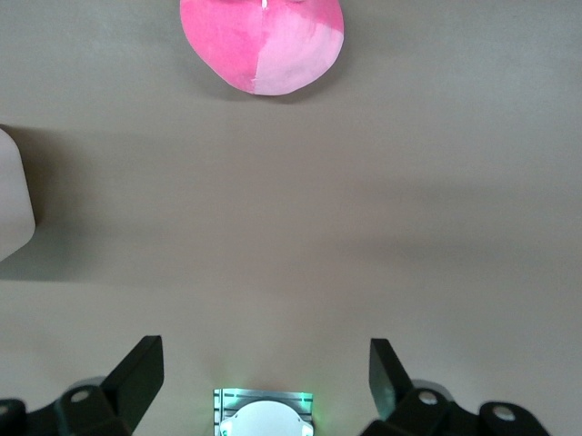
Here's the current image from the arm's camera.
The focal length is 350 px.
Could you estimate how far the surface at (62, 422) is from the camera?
96 mm

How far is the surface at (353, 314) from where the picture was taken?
627 mm

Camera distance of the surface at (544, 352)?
656 mm

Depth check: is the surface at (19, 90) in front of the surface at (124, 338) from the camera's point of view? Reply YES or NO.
YES

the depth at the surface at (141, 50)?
482 mm

